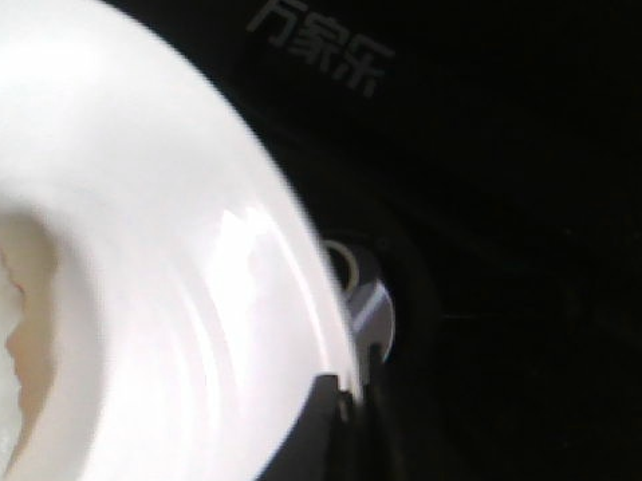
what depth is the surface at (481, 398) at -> The camera sees the surface at (481, 398) at a depth of 173 mm.
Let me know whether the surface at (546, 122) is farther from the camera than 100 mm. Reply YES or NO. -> YES
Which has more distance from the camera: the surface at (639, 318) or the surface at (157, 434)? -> Out of the surface at (157, 434) and the surface at (639, 318), the one further from the camera is the surface at (639, 318).
